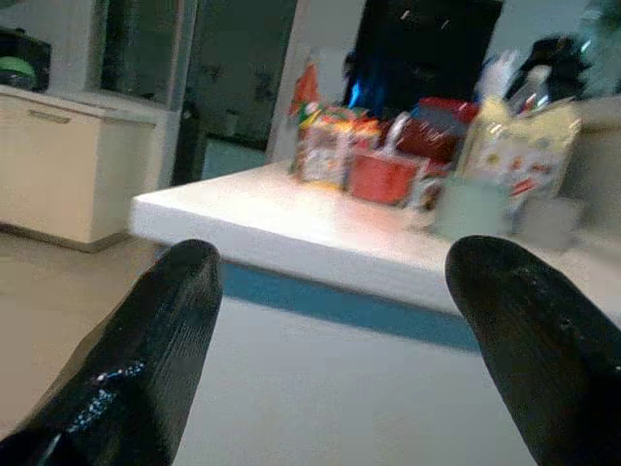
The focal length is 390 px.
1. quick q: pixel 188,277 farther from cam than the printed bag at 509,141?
No.
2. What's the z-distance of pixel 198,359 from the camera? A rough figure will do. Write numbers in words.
Eighty-one millimetres.
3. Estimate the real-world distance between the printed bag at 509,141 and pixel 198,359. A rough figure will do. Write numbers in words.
Seven hundred six millimetres.
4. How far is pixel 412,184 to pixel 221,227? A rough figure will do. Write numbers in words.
Five hundred four millimetres.
